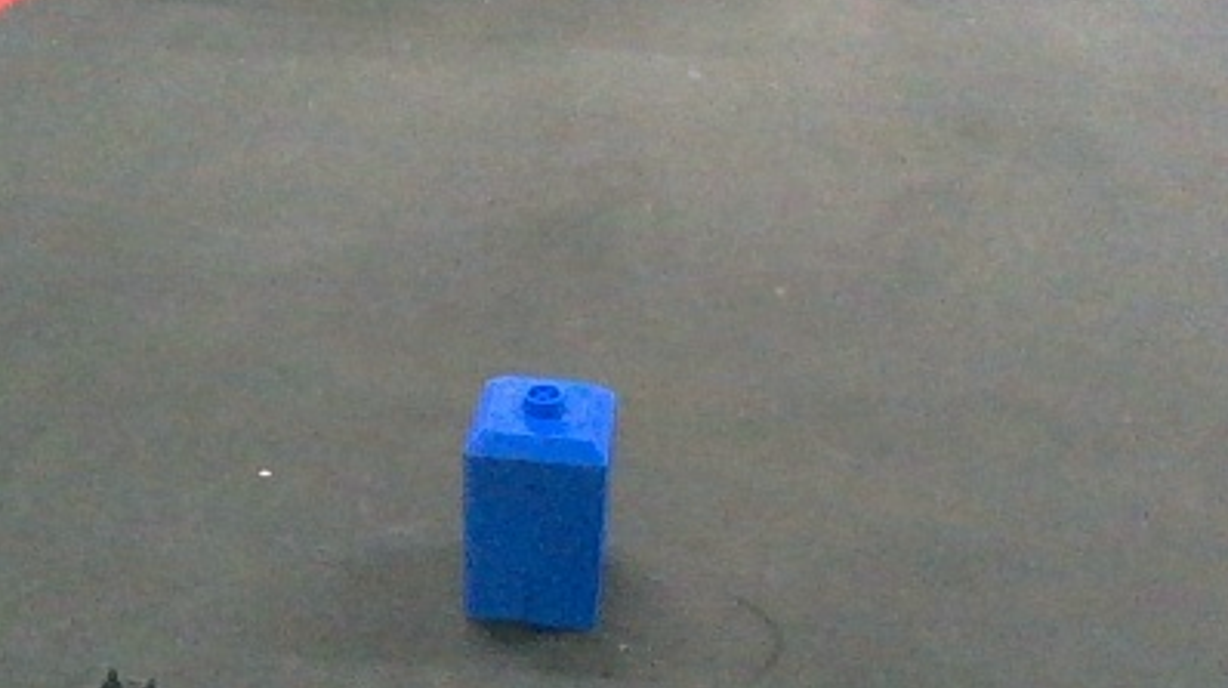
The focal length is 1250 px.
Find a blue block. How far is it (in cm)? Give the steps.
Pixel: (541, 504)
Edges: (525, 626), (544, 380)
Apparent size = √((544 − 525)² + (626 − 380)²) = 247 px
True size ≈ 8.3 cm
Distance = focal length × true size ÷ apparent size = 1250 × 8.3 ÷ 247 = 42.0 cm
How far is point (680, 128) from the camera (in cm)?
90.0
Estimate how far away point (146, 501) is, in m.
0.47
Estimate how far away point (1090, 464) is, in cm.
52.6
